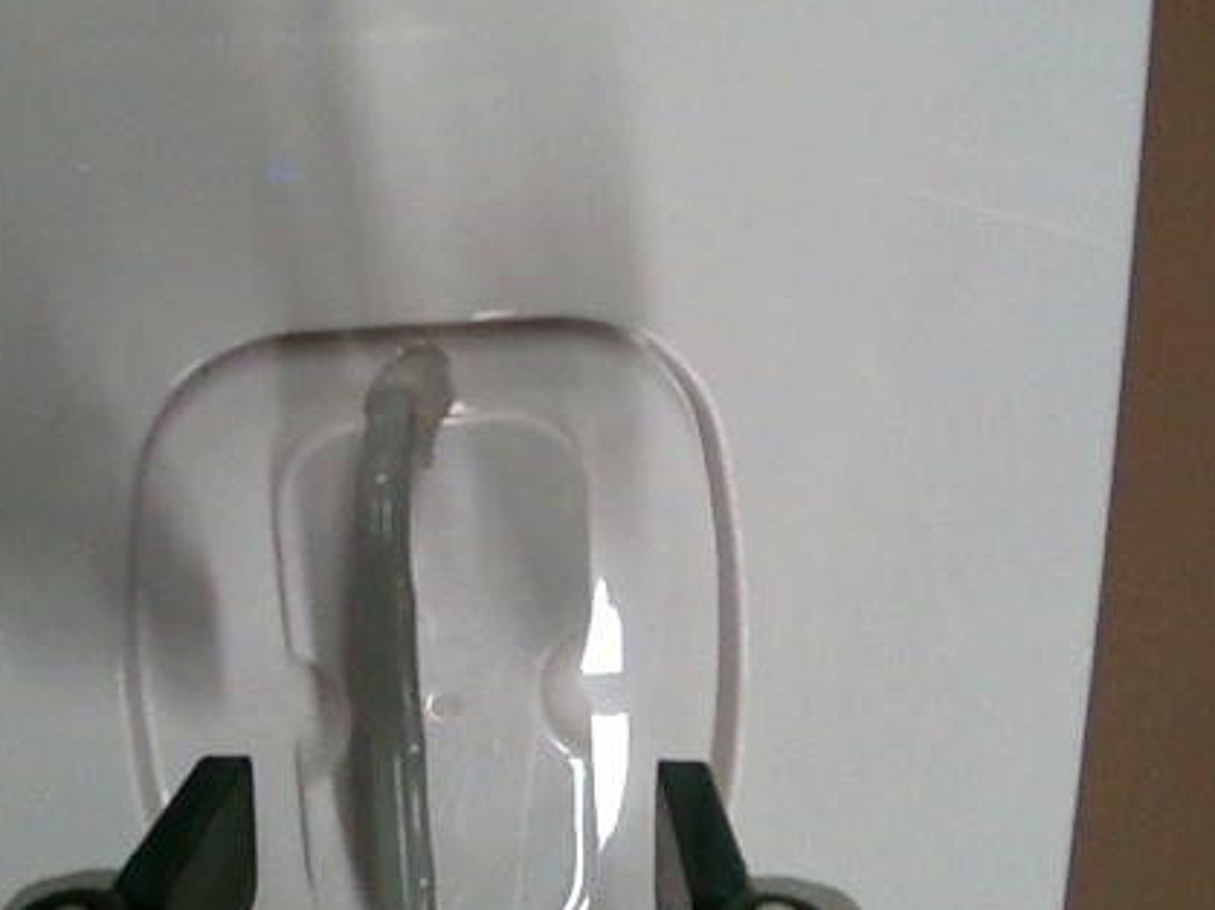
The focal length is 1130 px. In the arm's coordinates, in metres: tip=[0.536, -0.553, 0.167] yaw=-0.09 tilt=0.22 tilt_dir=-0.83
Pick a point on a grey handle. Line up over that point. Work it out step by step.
Grey handle: pixel (392, 705)
Going straight down, the gripper lands at: (438, 779)
Gap right in the image ≈ -0.007 m
Gap up in the image ≈ 0.016 m
Image right, in the arm's axes = (cos(yaw), sin(yaw)) = (cos(-0.09), sin(-0.09)) = (0.996, -0.090)
Image up, in the arm's axes = (-sin(yaw), cos(yaw)) = (0.090, 0.996)
Move = gap right × image right + gap up × image up = -0.007 × (0.996, -0.090) + 0.016 × (0.090, 0.996) = (-0.006, 0.017) m
Goal = tip + move = (0.536, -0.553) + (-0.006, 0.017) = (0.530, -0.536) m
Distance to move = √((-0.006)² + 0.017²) = 0.018 m
Already lined up (within 0.02 m)? 0.018 < 0.02, so yes
